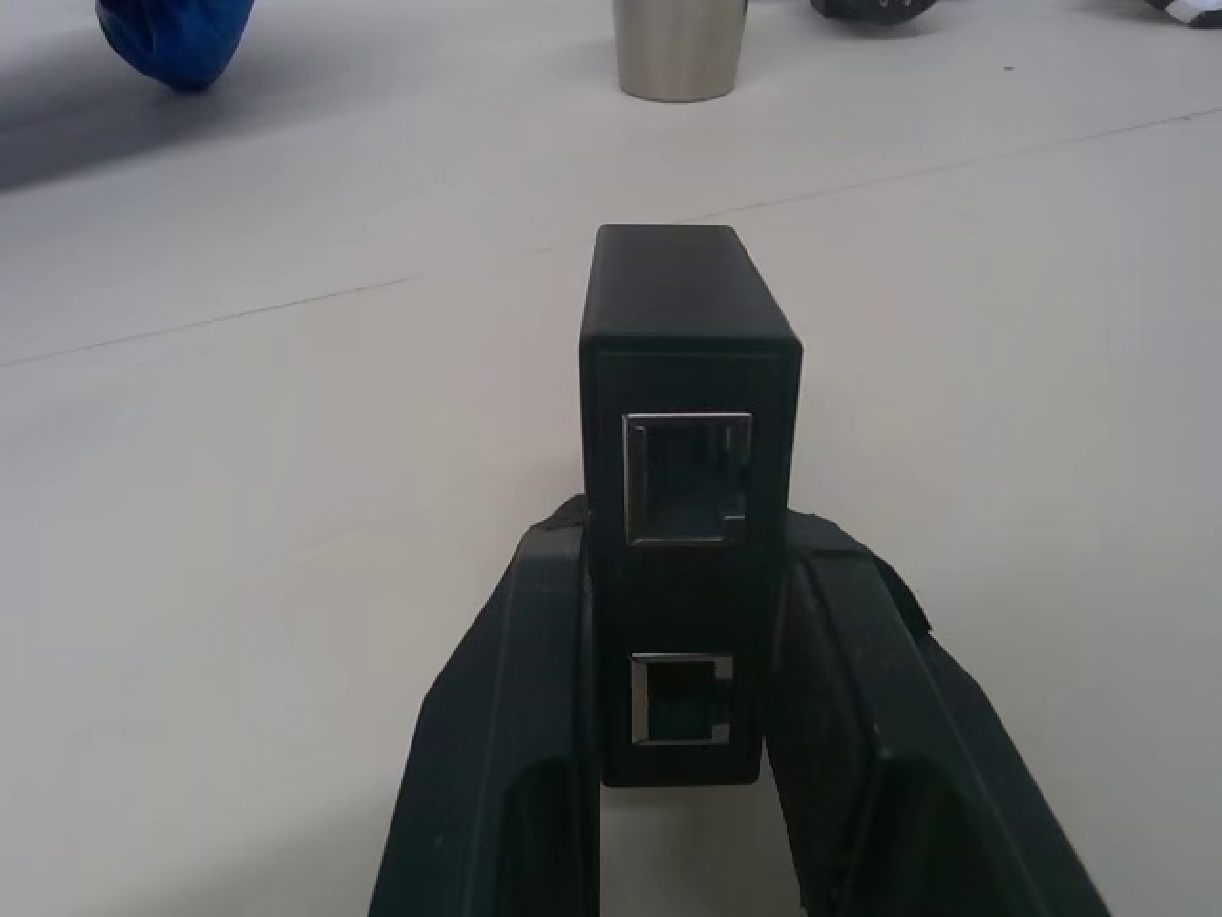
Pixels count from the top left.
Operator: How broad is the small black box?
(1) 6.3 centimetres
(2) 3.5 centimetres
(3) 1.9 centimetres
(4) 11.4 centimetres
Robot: (3)
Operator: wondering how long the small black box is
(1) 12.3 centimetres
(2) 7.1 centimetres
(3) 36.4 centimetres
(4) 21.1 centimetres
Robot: (2)
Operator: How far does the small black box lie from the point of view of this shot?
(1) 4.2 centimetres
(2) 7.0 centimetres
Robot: (2)
